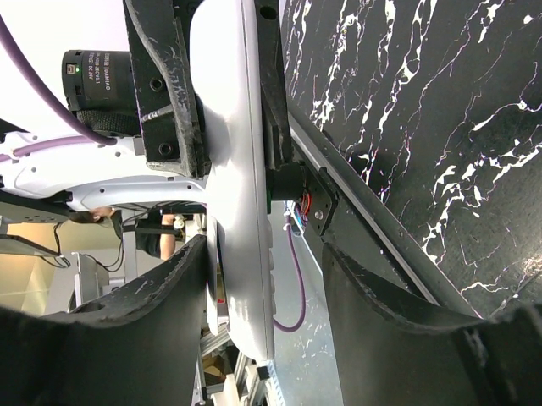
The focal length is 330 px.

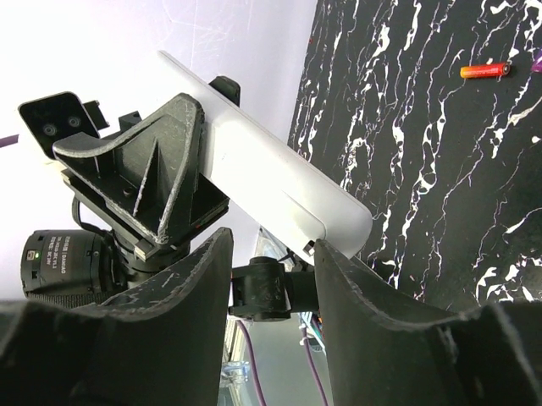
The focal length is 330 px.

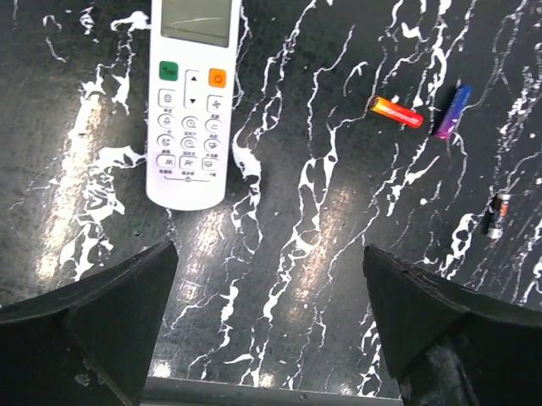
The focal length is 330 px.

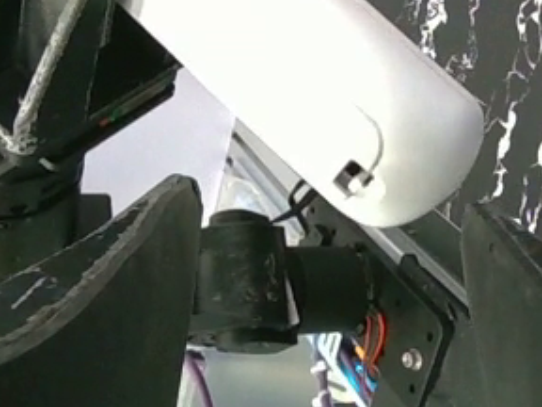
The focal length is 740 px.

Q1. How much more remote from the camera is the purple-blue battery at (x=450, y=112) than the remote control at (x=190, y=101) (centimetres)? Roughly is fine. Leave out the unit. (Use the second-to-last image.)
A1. 7

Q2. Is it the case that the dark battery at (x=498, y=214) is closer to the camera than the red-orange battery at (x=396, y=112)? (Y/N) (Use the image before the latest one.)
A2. N

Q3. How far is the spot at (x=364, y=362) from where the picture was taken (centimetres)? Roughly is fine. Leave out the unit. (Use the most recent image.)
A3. 55

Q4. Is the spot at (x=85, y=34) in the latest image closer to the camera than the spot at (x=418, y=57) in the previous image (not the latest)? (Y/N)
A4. Y

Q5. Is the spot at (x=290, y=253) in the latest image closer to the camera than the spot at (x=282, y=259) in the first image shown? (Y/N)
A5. Y

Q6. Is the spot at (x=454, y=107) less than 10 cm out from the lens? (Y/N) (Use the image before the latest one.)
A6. N

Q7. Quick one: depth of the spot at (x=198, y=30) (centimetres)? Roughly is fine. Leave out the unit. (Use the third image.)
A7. 18

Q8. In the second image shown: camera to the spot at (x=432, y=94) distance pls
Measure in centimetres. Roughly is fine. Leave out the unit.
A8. 36

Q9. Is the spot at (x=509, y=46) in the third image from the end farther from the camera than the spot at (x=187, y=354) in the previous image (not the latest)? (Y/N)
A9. Y

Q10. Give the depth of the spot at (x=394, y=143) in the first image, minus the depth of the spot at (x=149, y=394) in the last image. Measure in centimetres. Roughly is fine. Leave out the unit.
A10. 23

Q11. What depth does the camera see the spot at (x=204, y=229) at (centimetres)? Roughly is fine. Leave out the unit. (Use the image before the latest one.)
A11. 23

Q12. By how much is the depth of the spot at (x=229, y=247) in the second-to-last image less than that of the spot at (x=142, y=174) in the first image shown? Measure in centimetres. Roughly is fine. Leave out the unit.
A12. 9

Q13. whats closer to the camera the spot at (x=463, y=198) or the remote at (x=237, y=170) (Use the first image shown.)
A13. remote at (x=237, y=170)

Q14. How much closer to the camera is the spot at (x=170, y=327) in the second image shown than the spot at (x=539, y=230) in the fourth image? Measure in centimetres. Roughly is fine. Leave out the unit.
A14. 33

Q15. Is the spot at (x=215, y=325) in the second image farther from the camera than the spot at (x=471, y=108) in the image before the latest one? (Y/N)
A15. N

